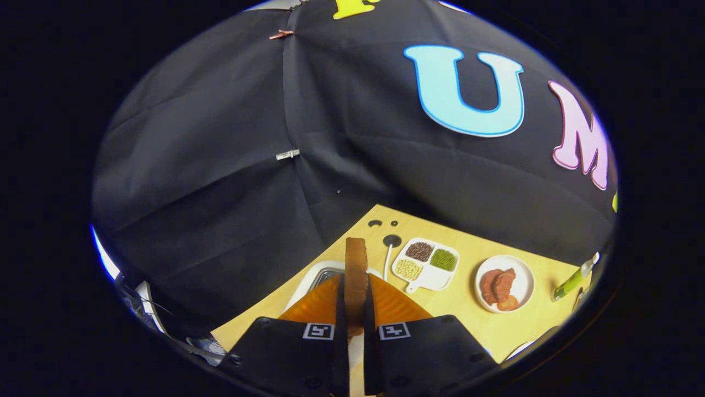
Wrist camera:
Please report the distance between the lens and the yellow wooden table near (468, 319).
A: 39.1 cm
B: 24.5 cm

B: 24.5 cm

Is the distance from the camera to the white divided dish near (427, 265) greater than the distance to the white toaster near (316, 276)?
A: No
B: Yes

B: Yes

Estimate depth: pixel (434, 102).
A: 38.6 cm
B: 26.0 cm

A: 38.6 cm

